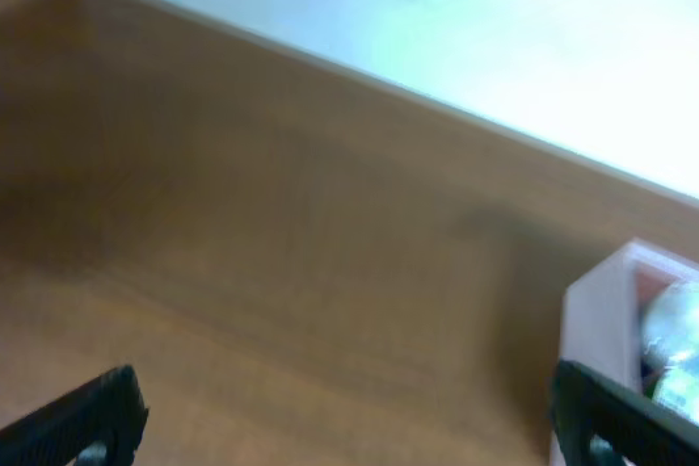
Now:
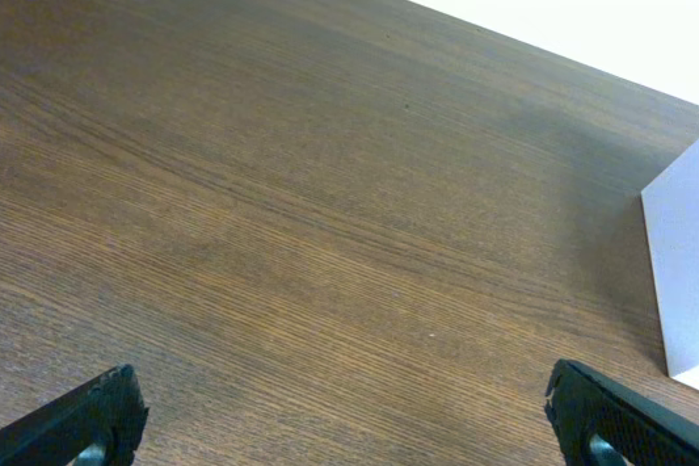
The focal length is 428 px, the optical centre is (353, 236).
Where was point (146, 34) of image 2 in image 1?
[143, 152]
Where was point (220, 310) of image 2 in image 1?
[202, 432]
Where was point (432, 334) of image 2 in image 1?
[364, 444]
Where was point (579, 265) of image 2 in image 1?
[497, 370]
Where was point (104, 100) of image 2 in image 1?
[110, 231]
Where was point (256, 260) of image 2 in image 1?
[230, 384]
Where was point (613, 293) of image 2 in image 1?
[522, 396]
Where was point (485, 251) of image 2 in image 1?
[418, 362]
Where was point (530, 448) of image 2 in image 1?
out of view
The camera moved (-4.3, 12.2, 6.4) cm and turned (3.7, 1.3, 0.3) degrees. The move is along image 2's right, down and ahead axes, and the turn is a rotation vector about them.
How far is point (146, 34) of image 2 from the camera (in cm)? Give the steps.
In image 1: (143, 152)
Lens distortion: small
Without the rotation = (143, 152) rotated by (-3.7, -1.3, -0.3) degrees = (133, 181)
Disparity in y = 181 - 34 = 147 px
Pixels from centre = 181 - 236 = -55 px
Depth = (focal length * move down - pixels from centre * move ahead) / disparity = (428 * 12.2 - (-55) * 6.4) / 147 = (5221.6 - (-352)) / 147 = 5573.6 / 147 = 37.9 cm
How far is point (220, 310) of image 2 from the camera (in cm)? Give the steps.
In image 1: (202, 432)
Lens distortion: small
Without the rotation = (202, 432) rotated by (-3.7, -1.3, -0.3) degrees = (187, 469)
Disparity in y = 469 - 310 = 159 px
Pixels from centre = 469 - 236 = 233 px
Depth = (focal length * move down - pixels from centre * move ahead) / disparity = (428 * 12.2 - 233 * 6.4) / 159 = (5221.6 - 1491.2) / 159 = 3730.4 / 159 = 23.5 cm
